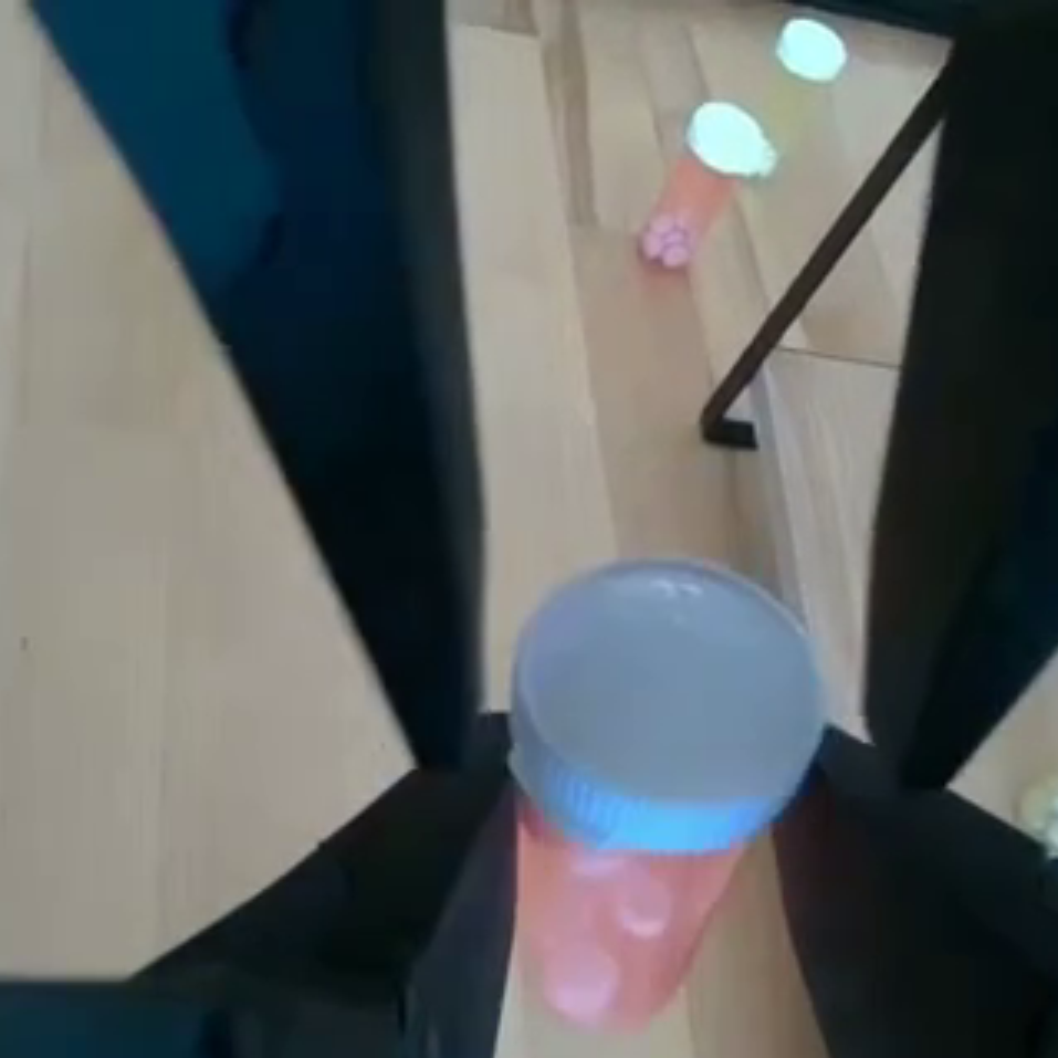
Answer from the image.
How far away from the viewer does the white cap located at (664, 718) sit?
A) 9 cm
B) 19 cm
A
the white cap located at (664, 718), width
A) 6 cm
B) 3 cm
B
